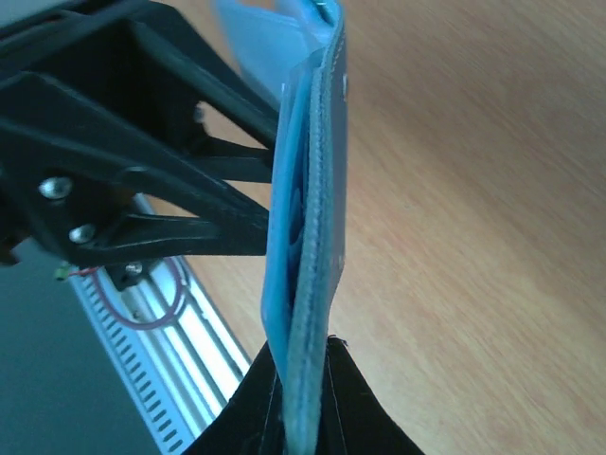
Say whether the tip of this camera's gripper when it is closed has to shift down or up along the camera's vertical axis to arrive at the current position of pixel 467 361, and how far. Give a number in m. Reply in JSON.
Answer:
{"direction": "down", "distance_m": 0.075}

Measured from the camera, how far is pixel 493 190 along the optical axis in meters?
0.303

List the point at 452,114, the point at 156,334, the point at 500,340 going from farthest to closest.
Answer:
the point at 156,334 > the point at 452,114 > the point at 500,340

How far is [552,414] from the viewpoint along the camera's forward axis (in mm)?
271

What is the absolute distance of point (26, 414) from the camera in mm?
427

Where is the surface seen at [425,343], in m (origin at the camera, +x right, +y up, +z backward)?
(0.103, -0.098, -0.305)

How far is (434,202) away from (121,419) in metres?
0.381

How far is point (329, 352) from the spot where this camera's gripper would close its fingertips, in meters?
0.017

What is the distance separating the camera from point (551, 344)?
277 millimetres

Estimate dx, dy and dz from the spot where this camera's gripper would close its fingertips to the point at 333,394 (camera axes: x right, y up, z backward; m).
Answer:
(0.005, 0.004, 0.031)

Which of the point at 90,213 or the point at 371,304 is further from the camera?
the point at 371,304

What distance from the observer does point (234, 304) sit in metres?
0.365

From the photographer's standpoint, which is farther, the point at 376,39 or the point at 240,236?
the point at 376,39

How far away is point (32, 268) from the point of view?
455 millimetres

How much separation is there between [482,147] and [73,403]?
49.2 centimetres

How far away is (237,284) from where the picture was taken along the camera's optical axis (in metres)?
0.367

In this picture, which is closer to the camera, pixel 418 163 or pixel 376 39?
pixel 418 163

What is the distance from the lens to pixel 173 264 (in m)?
0.387

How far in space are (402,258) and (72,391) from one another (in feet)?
1.272

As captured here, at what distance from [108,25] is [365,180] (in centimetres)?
25.3

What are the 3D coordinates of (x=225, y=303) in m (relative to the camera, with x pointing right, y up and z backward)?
(-0.074, -0.078, -0.368)

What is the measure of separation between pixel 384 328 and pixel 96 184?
263 millimetres

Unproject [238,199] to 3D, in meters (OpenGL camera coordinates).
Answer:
(-0.017, 0.007, -0.102)

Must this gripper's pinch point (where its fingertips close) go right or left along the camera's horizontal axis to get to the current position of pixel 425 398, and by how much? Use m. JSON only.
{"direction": "right", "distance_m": 0.101}

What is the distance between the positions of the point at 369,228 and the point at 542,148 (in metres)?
0.152

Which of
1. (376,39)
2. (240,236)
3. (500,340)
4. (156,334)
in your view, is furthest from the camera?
(156,334)

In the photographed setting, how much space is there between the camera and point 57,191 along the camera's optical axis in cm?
10.7
